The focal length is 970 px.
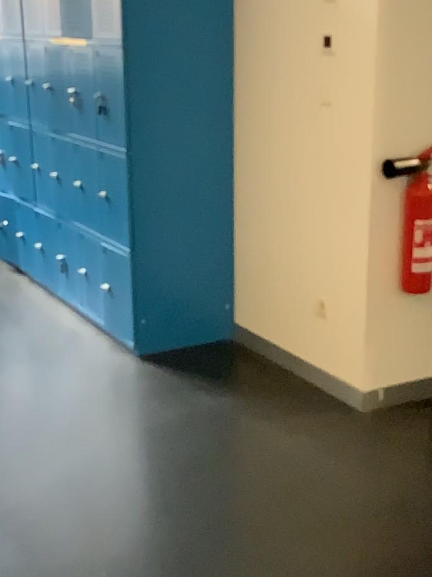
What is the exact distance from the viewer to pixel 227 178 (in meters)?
4.27

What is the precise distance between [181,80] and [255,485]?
5.78 ft

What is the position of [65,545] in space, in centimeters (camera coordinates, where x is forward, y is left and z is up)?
(276, 43, -74)

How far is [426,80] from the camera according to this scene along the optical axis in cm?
346

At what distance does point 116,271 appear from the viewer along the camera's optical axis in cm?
424

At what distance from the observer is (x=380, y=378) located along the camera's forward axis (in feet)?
12.2

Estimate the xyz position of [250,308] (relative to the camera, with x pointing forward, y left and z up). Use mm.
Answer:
(4329, -152, -89)

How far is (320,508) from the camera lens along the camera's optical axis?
2.98 m

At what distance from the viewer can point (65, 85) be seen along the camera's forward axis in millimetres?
4344

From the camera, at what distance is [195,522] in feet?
9.49

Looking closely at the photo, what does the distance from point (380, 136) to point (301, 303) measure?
0.80 metres

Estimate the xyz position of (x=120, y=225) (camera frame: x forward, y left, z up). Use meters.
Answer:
(4.10, 0.40, 0.27)

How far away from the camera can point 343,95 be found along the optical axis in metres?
3.45

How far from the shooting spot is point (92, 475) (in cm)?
317
